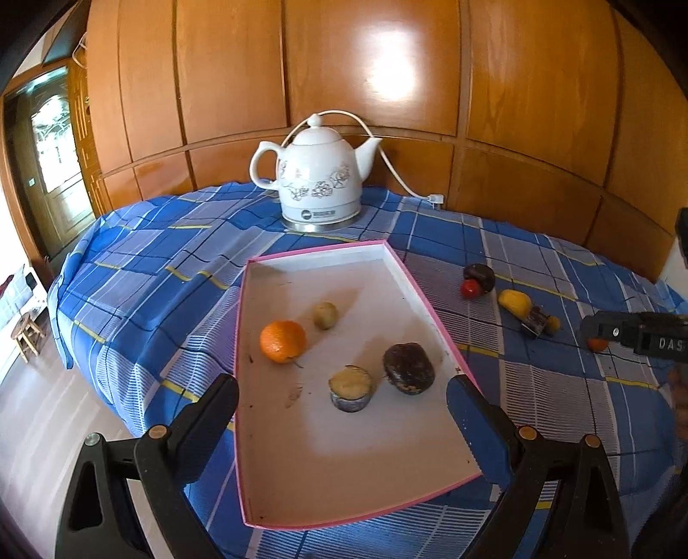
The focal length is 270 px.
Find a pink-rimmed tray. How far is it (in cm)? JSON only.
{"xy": [314, 465], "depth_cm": 17.1}
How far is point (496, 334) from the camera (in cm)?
26.6
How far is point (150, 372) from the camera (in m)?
0.216
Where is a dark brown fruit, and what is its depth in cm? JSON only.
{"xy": [407, 365], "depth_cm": 20.2}
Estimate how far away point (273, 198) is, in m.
0.552
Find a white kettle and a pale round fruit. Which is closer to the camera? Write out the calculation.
White kettle: pixel (321, 173), depth ≈ 37.9 cm
Pale round fruit: pixel (326, 315), depth ≈ 26.1 cm
Depths: 26.1 < 37.9
Closer to the camera: pale round fruit
